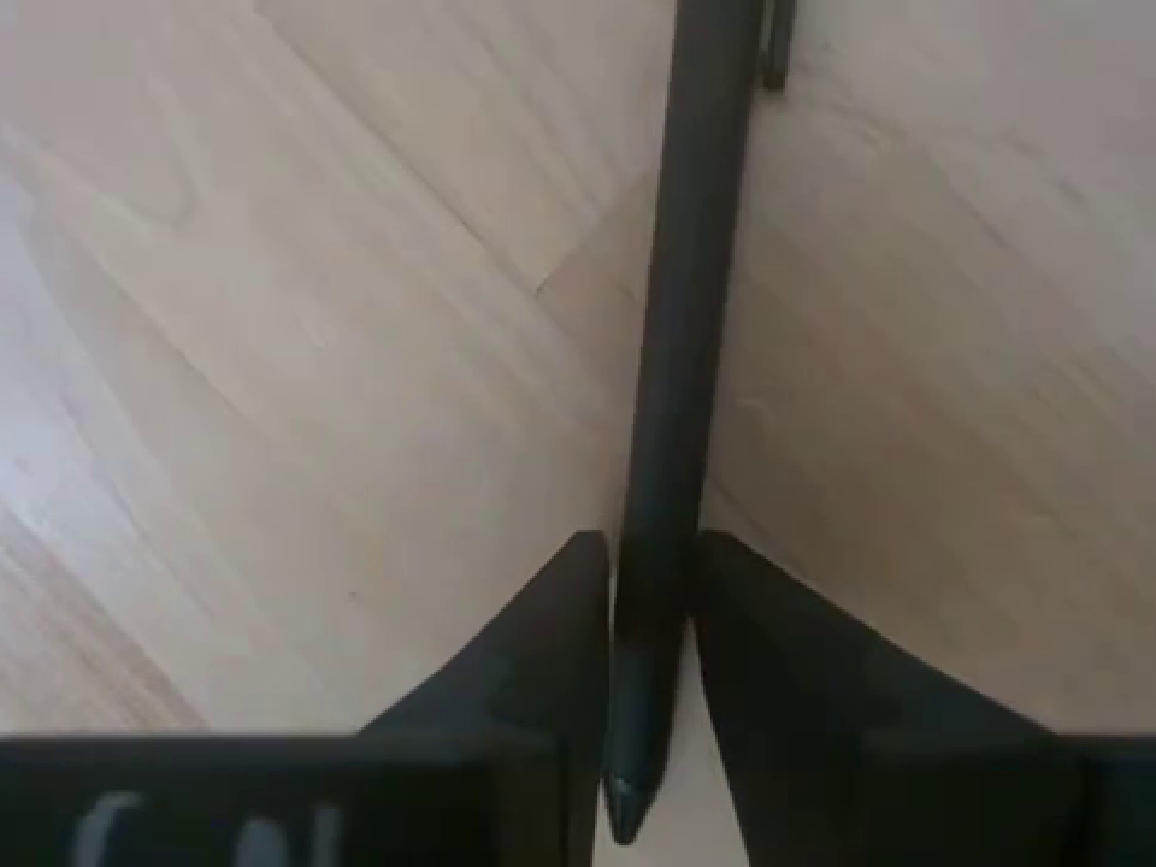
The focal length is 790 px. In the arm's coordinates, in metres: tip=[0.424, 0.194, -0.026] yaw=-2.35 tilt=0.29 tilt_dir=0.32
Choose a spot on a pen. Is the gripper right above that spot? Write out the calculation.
Pen: at (673, 362)
Spot straight below the gripper: (671, 563)
Gap right in the picture ≈ 0.003 m
Gap up in the picture ≈ 0.031 m
Picture right, in the arm's axes = (cos(yaw), sin(yaw)) = (cos(-2.35), sin(-2.35)) = (-0.703, -0.711)
Picture up, in the arm's axes = (-sin(yaw), cos(yaw)) = (0.711, -0.703)
Move = gap right × picture right + gap up × picture up = 0.003 × (-0.703, -0.711) + 0.031 × (0.711, -0.703) = (0.020, -0.024) m
Target = tip + move = (0.424, 0.194) + (0.020, -0.024) = (0.444, 0.170) m
Length of the move = √(0.020² + (-0.024)²) = 0.031 m
Lined up (within 0.02 m)? 0.031 ≥ 0.02, so no
